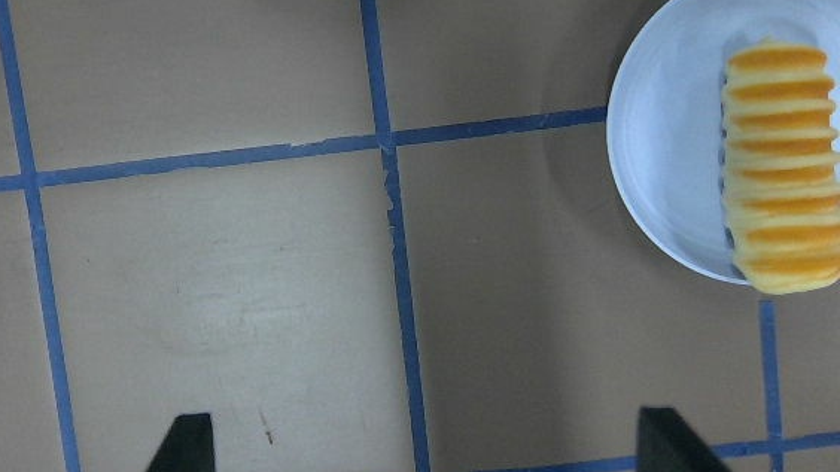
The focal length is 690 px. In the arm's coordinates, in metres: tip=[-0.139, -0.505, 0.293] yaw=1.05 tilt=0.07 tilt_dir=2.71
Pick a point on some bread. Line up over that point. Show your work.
Bread: at (781, 182)
Going straight down, the gripper lands at: (393, 243)
Error right in the image ≈ 0.226 m
Error up in the image ≈ 0.038 m
Image right, in the arm's axes = (cos(yaw), sin(yaw)) = (cos(1.05), sin(1.05)) = (0.498, 0.867)
Image up, in the arm's axes = (-sin(yaw), cos(yaw)) = (-0.867, 0.498)
Move = error right × image right + error up × image up = 0.226 × (0.498, 0.867) + 0.038 × (-0.867, 0.498) = (0.080, 0.215) m
Target = tip + move = (-0.139, -0.505) + (0.080, 0.215) = (-0.059, -0.290) m
Distance to move = √(0.080² + 0.215²) = 0.229 m
Lined up before moving (within 0.02 m)? 0.229 ≥ 0.02, so no
